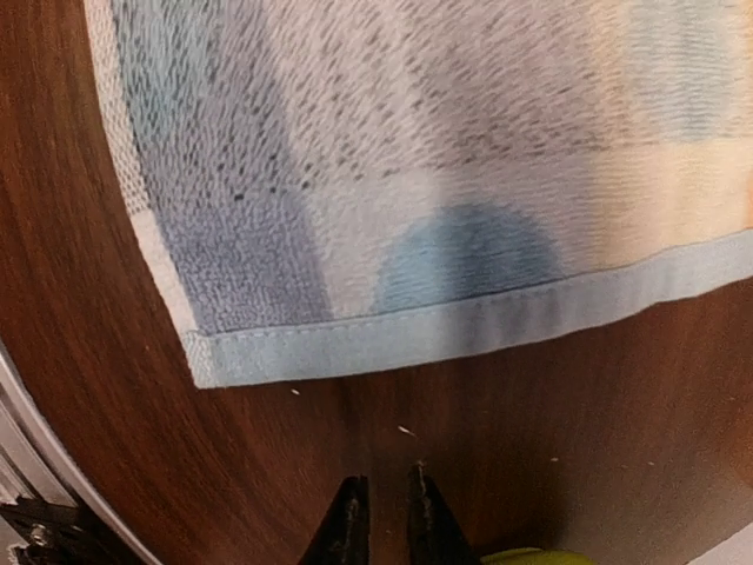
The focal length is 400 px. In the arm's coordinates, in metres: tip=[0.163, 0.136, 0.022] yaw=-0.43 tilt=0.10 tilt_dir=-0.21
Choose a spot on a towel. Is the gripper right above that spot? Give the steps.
Towel: pixel (370, 185)
Going straight down, the gripper lands at: (381, 442)
Error right in the picture ≈ 0.000 m
Error up in the picture ≈ 0.072 m
Picture right, in the arm's axes = (cos(yaw), sin(yaw)) = (cos(-0.43), sin(-0.43)) = (0.909, -0.417)
Picture up, in the arm's axes = (-sin(yaw), cos(yaw)) = (0.417, 0.909)
Move = error right * picture right + error up * picture up = 0.000 * (0.909, -0.417) + 0.072 * (0.417, 0.909) = (0.030, 0.065) m
Target = tip + move = (0.163, 0.136) + (0.030, 0.065) = (0.193, 0.201) m
Distance to move = sqrt(0.030^2 + 0.065^2) = 0.072 m
Lined up (within 0.02 m)? 0.072 >= 0.02, so no
